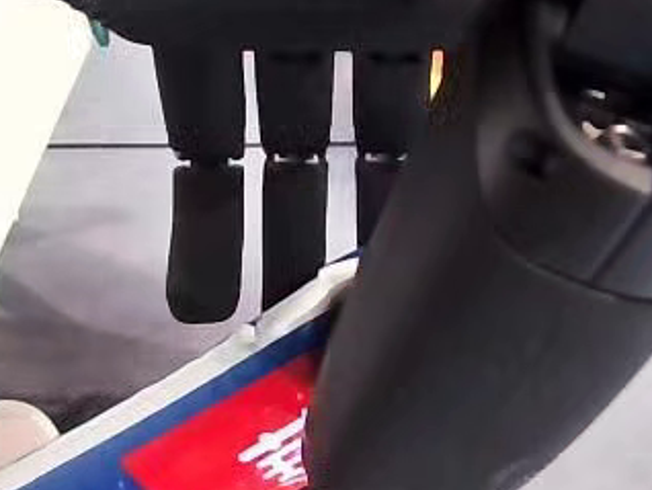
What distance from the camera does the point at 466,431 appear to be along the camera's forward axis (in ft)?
0.241

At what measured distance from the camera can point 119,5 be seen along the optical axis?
0.063 meters

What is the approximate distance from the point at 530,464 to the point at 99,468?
0.338 feet

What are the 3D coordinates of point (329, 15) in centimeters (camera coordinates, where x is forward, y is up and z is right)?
(6.4, 2.4, 0.0)

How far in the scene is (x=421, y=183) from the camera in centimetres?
6.5

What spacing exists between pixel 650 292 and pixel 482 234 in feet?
0.053

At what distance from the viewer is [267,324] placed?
13.9cm

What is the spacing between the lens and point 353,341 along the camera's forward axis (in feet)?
0.266

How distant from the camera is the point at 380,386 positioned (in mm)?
77

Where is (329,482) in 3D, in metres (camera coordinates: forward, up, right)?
(0.095, -0.036, 0.001)

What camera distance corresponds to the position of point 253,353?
0.452 ft

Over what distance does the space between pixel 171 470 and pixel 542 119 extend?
0.390ft

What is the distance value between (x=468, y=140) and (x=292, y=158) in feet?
0.334

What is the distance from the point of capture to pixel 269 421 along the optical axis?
5.38 inches

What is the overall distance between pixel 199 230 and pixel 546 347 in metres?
0.111

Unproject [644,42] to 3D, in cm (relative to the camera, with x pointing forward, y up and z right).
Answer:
(5.1, 1.7, 2.7)

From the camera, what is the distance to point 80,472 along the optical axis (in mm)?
143

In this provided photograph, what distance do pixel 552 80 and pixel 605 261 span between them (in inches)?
0.66
